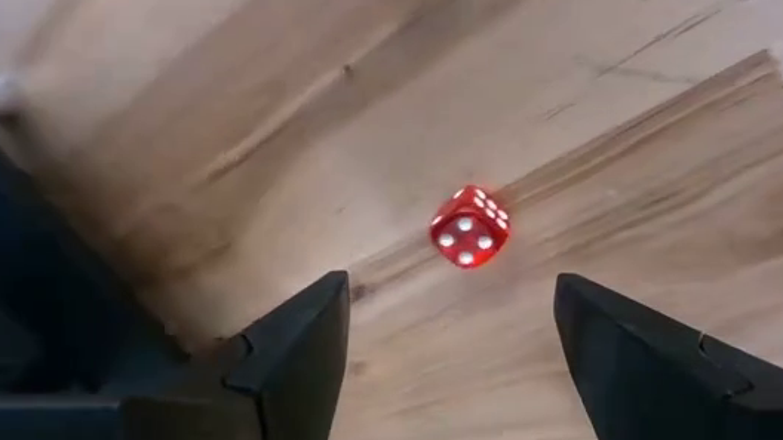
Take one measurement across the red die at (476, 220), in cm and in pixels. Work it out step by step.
Real size: about 1.8 cm
Opposite edges: (443, 254), (495, 202)
Size in pixels = sqrt((495 - 443)^2 + (254 - 202)^2) = 74 px
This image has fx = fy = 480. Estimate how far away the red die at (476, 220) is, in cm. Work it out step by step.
Distance from the camera = focal length * real size / size in pixels = 480 * 1.8 / 74 = 11.7 cm
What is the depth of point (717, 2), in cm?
8.9
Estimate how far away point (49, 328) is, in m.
0.142
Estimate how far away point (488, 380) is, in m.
0.144
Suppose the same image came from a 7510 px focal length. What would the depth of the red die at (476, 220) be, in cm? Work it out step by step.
Distance from the camera = focal length * real size / size in pixels = 7510 * 1.8 / 74 = 182.7 cm
